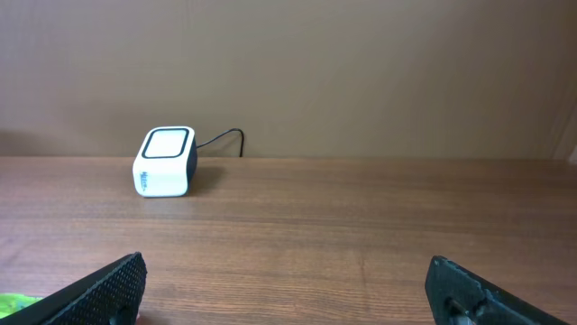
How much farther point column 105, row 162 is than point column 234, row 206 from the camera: 6.3 inches.
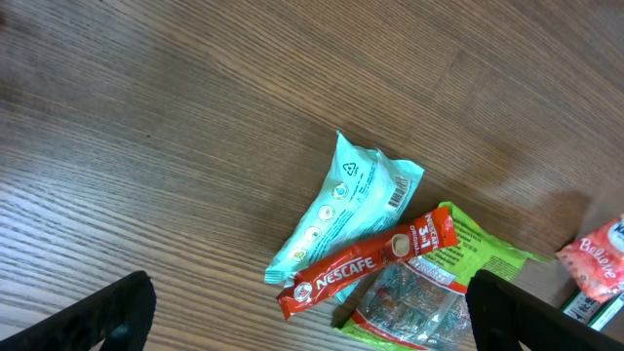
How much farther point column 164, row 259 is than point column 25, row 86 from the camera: 2.1 inches.
